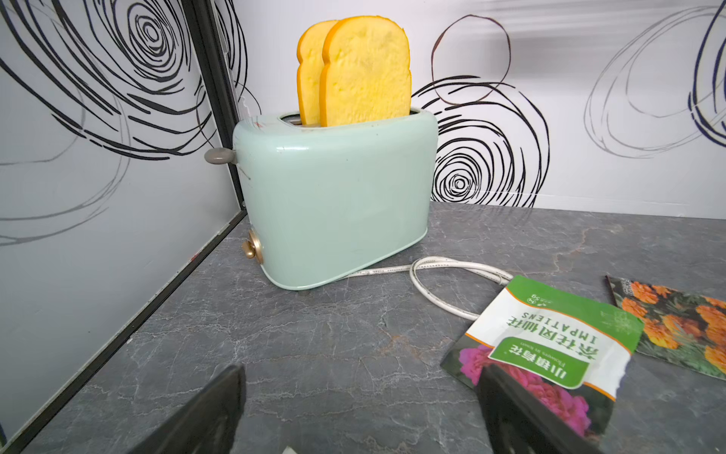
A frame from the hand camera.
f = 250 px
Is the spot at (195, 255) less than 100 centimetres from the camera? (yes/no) Yes
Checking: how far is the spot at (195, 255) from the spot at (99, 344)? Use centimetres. 15.4 centimetres
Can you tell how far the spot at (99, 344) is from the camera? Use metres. 0.284 metres
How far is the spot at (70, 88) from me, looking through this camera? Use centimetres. 25.5 centimetres
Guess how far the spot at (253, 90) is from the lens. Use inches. 18.7 inches
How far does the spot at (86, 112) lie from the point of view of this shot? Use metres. 0.268 metres
